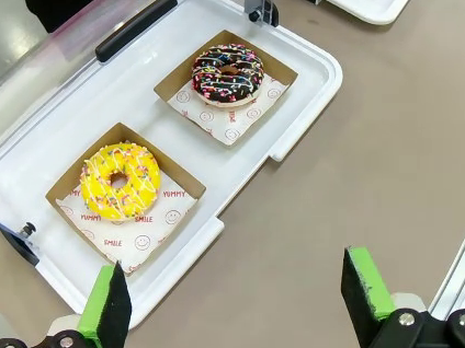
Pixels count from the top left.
> Please say whether the dark sprinkled donut at column 227, row 72 is too wide for gripper fingers that open to 18 cm. Reply YES or NO.
NO
> Taking the yellow donut at column 117, row 204 as reference, does the dark sprinkled donut at column 227, row 72 lie to the right or left of it in the picture?
right
> From the dark sprinkled donut at column 227, row 72, is the yellow donut at column 117, row 204 down or up in the frame?
down
